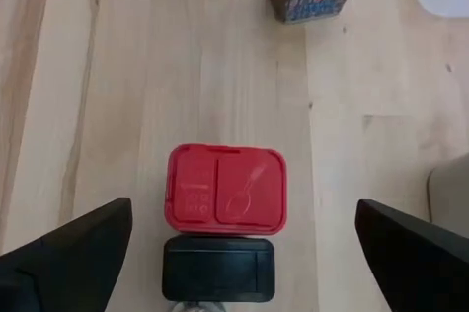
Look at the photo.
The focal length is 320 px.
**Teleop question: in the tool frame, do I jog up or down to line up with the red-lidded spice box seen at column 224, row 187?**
down

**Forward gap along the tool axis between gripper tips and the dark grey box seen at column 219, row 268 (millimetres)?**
about 35 mm

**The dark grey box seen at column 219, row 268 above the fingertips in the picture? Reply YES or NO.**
NO

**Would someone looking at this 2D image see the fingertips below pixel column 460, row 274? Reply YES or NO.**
NO

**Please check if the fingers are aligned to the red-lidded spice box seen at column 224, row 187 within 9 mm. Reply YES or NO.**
NO

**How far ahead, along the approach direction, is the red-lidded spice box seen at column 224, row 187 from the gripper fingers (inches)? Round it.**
about 2 in

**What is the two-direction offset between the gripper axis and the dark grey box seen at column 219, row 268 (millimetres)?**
8 mm to the left and 54 mm down

